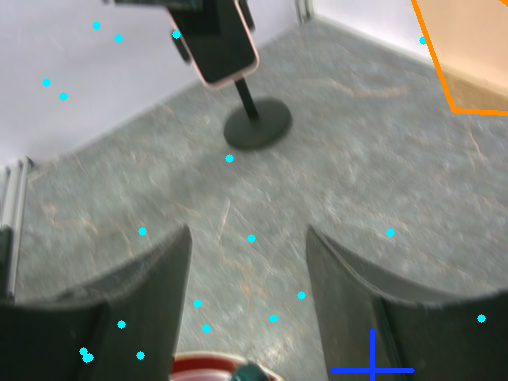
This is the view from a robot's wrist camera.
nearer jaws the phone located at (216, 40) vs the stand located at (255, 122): phone
